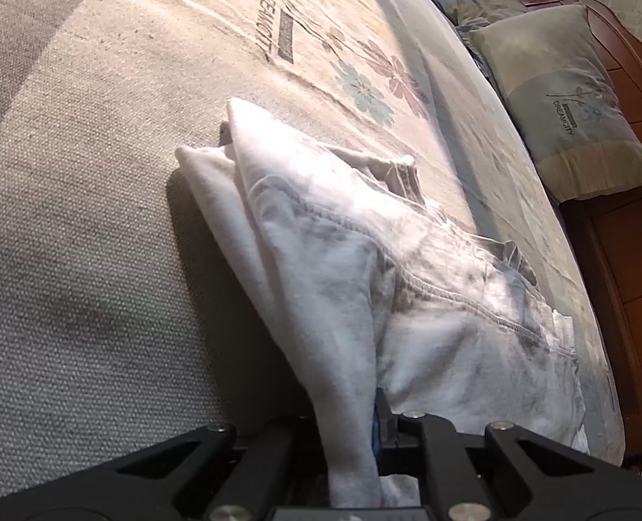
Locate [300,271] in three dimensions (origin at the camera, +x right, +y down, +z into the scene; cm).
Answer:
(-0.7, 0.4, 13.1)

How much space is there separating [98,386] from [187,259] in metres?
0.05

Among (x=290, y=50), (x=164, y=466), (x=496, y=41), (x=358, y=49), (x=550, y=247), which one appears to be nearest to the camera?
(x=164, y=466)

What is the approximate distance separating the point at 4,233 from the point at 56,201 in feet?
0.06

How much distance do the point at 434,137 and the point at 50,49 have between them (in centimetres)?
34.3

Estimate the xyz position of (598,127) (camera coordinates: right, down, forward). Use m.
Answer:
(0.662, -0.345, 0.785)

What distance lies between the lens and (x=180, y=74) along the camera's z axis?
15.9cm

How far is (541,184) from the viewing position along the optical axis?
83.8cm

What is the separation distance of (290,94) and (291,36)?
7.5cm

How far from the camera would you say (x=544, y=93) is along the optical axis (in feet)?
2.86

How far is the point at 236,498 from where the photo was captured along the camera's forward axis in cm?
6.2

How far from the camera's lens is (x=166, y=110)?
0.475 ft

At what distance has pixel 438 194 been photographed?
0.32 metres

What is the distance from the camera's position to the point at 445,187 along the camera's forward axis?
33.8cm

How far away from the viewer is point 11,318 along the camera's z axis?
8.1 cm

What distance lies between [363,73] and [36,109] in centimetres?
27.5

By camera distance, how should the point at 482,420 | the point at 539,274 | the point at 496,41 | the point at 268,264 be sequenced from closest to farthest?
the point at 268,264, the point at 482,420, the point at 539,274, the point at 496,41

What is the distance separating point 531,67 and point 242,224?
43.20 inches

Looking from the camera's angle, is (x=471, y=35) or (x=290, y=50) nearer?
(x=290, y=50)

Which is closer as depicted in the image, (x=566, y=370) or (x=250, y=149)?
(x=250, y=149)

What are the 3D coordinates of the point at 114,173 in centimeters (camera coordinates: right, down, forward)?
(-6.7, -2.9, 11.8)

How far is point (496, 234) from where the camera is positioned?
385 millimetres
